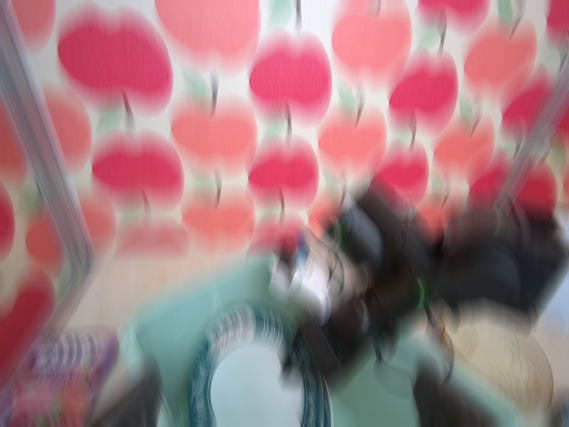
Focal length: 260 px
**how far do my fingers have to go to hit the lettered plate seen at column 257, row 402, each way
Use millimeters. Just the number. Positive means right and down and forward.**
-38, +247, +143

